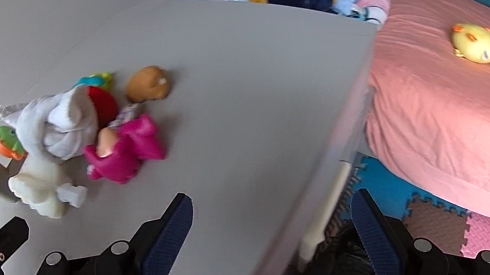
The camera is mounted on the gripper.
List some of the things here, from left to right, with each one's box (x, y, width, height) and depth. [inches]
pink plush doll: [85, 114, 81, 70]; 6.1 in
brown toy: [126, 66, 45, 37]; 8.4 in
white cloth: [352, 5, 36, 25]; 30.0 in

